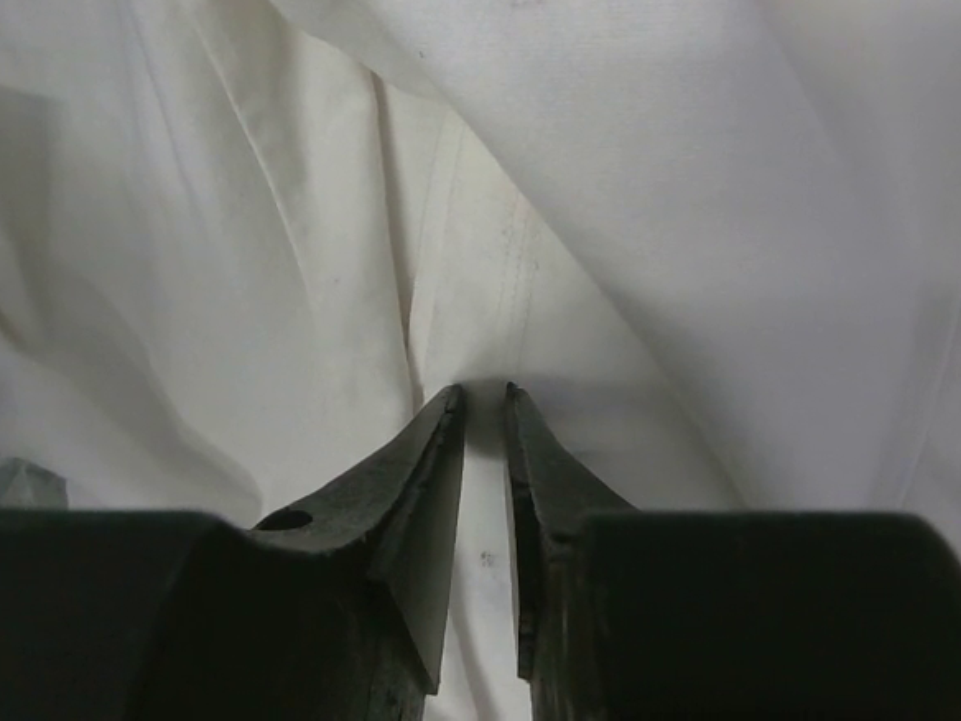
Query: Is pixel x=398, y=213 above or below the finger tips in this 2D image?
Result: Above
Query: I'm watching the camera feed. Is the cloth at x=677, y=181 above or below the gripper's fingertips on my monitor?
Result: Above
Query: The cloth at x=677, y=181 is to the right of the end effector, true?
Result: Yes
